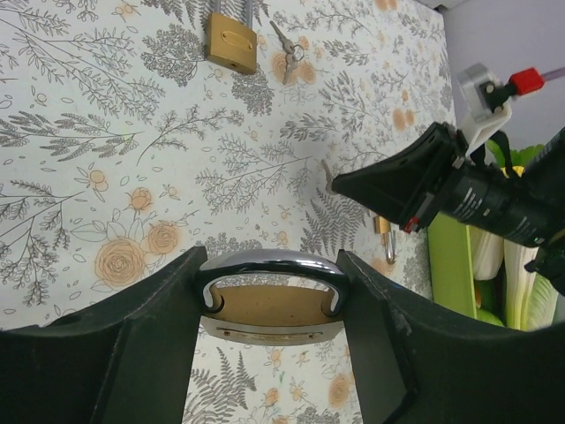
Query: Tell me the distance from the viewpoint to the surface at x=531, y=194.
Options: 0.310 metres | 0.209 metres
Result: 0.310 metres
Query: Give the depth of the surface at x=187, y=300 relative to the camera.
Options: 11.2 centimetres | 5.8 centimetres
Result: 11.2 centimetres
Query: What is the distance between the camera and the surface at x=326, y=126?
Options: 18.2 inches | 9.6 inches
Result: 18.2 inches
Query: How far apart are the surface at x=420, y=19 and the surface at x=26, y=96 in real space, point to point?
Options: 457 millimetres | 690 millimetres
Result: 690 millimetres
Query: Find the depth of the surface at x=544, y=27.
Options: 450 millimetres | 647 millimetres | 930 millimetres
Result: 647 millimetres
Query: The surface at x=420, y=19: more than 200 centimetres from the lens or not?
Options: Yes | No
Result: No
